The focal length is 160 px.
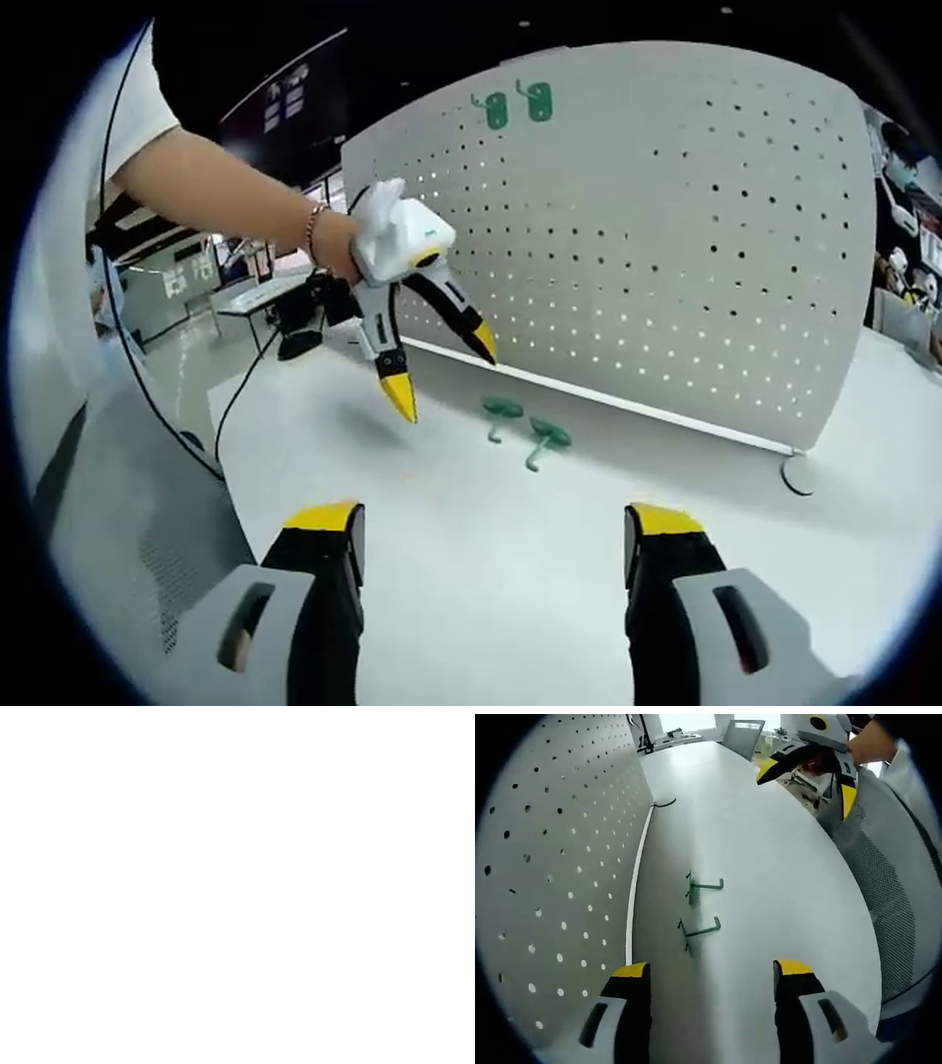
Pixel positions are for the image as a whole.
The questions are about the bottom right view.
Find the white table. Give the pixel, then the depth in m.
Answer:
(767,860), 0.207 m

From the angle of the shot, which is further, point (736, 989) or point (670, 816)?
point (670, 816)

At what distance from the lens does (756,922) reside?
0.550 ft

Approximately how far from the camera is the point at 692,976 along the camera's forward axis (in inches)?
5.75

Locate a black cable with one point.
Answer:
(665, 805)

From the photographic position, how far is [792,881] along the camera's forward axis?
18.7 cm

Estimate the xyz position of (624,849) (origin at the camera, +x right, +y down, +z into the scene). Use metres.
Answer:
(-0.119, -0.059, 0.185)

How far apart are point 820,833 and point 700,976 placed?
316 millimetres

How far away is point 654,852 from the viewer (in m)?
0.24

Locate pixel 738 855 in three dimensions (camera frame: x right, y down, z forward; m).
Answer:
(0.041, -0.052, 0.215)

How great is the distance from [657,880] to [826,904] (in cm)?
23.8

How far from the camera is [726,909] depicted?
179 millimetres

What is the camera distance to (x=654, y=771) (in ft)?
1.69

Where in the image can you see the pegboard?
(555, 860)

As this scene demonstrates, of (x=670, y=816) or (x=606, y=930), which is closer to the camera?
(x=606, y=930)

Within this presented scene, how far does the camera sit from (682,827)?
0.26 meters

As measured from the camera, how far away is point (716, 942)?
162mm

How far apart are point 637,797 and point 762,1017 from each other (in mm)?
383

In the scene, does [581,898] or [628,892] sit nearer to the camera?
[581,898]

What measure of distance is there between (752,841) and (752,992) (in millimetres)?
206

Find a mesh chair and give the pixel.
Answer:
(884, 896)
